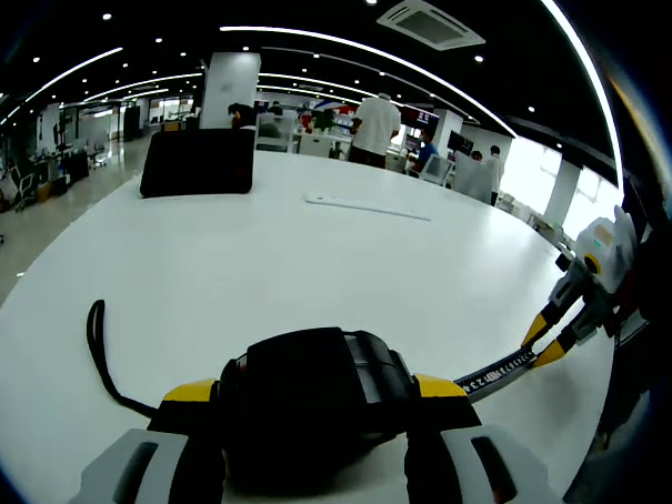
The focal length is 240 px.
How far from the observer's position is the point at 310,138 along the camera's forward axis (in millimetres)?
2939

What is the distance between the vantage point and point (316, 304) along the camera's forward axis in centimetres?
21.6

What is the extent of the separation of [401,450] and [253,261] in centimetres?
23.0

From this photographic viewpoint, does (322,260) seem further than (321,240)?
No

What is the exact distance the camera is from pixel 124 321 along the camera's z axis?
135 millimetres

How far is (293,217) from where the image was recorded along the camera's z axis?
370mm

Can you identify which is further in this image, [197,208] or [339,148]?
[339,148]

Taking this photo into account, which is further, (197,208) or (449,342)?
(197,208)

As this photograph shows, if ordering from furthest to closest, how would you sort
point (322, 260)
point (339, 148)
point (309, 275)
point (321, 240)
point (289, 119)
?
point (339, 148)
point (289, 119)
point (321, 240)
point (322, 260)
point (309, 275)

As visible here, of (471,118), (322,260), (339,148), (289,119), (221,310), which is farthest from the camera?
(471,118)

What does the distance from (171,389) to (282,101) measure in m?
6.867

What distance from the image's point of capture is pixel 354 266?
286mm

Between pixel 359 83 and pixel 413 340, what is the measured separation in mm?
6871

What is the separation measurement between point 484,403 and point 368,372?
0.561 feet

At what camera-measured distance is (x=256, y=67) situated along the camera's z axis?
3587mm

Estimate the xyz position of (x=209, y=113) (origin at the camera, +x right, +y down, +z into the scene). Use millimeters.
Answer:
(-2572, -2938, 3790)

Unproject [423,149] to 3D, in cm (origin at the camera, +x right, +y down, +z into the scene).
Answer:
(124.9, -145.9, 295.8)

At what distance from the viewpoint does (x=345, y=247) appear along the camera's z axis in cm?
32.4

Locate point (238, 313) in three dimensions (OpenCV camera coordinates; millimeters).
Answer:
(-83, 52, 185)

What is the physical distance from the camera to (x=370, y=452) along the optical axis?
0.108 meters

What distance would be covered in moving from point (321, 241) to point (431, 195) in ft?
2.158

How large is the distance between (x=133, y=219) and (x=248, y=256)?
221mm

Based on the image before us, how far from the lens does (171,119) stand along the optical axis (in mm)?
4046
